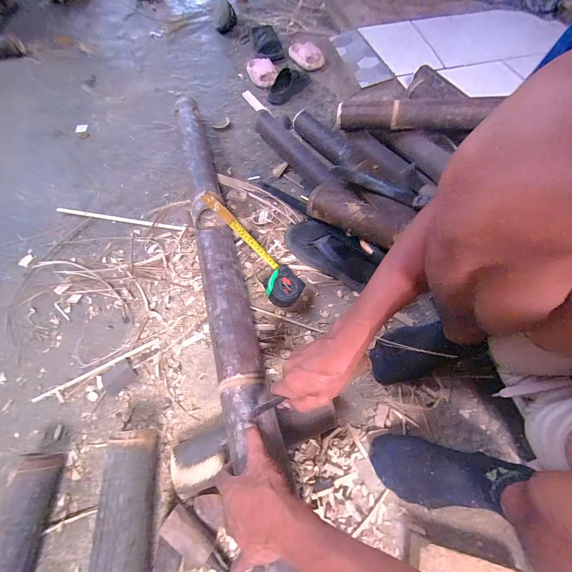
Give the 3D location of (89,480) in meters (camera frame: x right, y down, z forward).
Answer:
(-0.338, 0.334, 0.456)

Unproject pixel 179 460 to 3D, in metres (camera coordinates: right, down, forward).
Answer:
(-0.170, 0.279, 0.425)

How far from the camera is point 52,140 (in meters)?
0.870

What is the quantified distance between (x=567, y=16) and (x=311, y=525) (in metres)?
1.995

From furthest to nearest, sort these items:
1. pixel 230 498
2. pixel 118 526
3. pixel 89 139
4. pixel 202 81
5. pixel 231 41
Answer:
1. pixel 231 41
2. pixel 202 81
3. pixel 89 139
4. pixel 118 526
5. pixel 230 498

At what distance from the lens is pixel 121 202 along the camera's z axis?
0.755 meters

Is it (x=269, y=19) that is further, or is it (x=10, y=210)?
(x=269, y=19)

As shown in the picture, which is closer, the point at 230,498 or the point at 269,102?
the point at 230,498

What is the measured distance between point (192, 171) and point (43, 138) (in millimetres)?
623

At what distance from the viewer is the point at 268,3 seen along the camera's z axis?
1294 millimetres

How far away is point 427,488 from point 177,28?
1758 millimetres

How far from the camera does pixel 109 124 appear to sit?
2.994 feet

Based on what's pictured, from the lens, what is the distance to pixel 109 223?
0.714m

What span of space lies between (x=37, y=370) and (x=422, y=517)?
76.5 centimetres

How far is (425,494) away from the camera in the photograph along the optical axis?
0.423 meters

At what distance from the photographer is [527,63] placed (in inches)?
42.14

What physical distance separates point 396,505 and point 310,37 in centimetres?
155.6

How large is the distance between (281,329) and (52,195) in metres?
0.768

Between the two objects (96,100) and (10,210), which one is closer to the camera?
(10,210)

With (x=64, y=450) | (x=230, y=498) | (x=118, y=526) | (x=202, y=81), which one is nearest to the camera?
(x=230, y=498)

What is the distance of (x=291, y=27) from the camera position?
115.6 cm

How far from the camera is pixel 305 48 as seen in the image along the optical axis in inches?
40.88

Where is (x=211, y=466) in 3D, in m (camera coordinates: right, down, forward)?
(-0.117, 0.286, 0.420)
